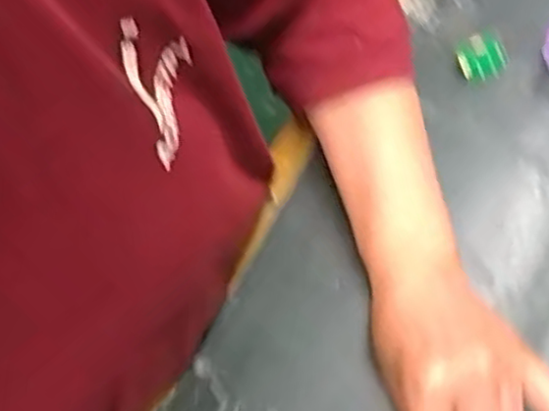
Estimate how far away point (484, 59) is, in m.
0.465
